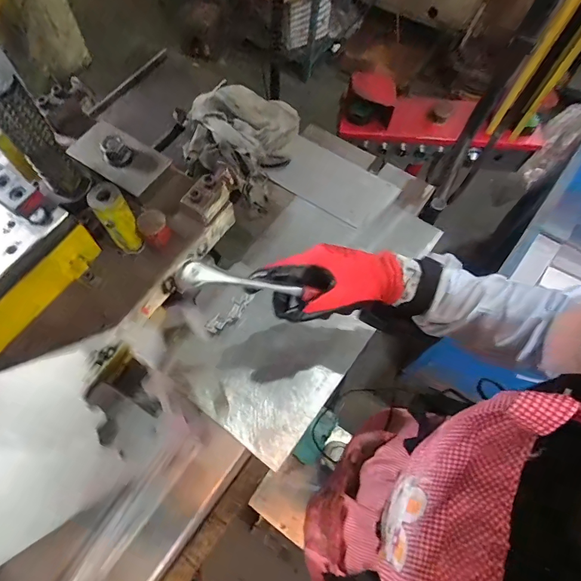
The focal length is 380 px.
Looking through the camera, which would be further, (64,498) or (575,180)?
(575,180)

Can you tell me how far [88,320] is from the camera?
0.488 metres

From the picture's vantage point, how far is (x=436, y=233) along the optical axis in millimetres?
707

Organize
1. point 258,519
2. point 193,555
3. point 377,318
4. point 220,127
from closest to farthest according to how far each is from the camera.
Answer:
point 377,318 → point 220,127 → point 193,555 → point 258,519

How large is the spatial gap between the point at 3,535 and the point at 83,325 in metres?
0.305

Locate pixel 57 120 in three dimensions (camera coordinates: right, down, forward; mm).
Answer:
(-382, -276, 602)

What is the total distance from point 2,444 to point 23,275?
273 millimetres

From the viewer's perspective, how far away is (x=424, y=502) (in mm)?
268

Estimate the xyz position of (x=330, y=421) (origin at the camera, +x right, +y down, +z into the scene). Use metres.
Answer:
(0.130, 0.446, 1.270)

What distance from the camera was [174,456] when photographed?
1.672 feet

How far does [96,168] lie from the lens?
552mm

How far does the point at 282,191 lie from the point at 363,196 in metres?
0.154

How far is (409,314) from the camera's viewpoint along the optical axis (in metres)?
0.439

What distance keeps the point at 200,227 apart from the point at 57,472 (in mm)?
368

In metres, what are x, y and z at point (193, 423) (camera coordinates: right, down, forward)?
(-0.145, 0.198, 0.541)

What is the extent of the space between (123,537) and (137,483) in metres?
0.092

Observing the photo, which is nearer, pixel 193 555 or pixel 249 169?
pixel 249 169

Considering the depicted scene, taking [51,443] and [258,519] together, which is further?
[258,519]

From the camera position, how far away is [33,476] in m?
0.242

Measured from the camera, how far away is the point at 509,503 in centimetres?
22.4

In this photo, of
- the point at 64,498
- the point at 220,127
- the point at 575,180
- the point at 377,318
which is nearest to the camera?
the point at 64,498

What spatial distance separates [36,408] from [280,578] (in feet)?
4.457

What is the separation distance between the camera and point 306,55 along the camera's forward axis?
98.64 inches
